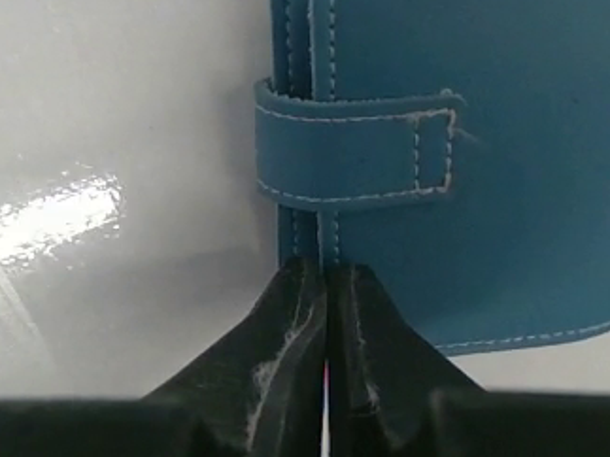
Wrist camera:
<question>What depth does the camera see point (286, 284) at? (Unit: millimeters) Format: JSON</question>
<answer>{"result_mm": 126}</answer>
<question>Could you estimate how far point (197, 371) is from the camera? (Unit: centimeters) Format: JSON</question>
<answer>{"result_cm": 9.0}</answer>
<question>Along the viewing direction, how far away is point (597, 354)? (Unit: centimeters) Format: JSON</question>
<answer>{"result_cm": 20.2}</answer>
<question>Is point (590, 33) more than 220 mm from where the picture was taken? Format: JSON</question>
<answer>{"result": false}</answer>
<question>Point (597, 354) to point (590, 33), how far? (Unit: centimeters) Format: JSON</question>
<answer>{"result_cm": 10.3}</answer>
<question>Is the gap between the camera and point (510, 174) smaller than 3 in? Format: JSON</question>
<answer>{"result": false}</answer>
